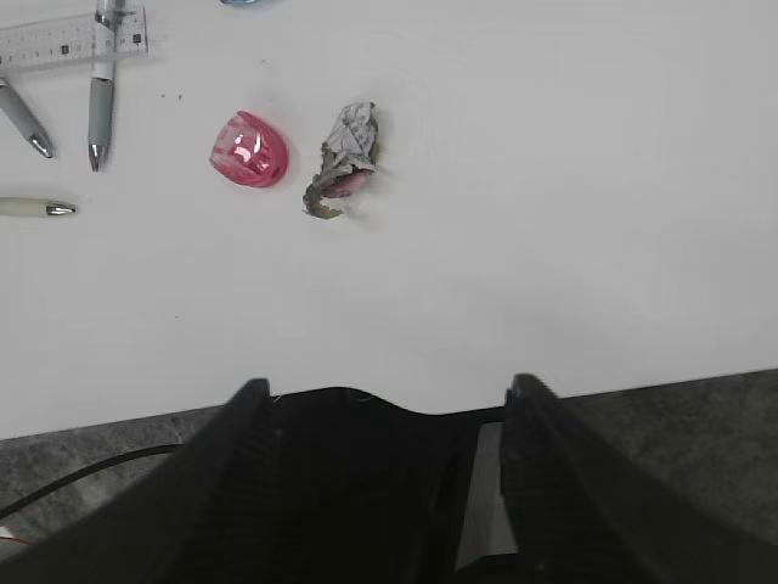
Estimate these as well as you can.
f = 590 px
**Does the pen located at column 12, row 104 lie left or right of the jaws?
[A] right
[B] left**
[B]

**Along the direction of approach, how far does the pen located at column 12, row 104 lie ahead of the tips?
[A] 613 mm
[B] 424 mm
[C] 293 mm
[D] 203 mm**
[C]

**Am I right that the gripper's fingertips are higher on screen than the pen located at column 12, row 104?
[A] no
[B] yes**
[A]

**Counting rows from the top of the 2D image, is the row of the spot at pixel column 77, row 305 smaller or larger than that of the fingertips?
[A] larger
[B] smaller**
[B]

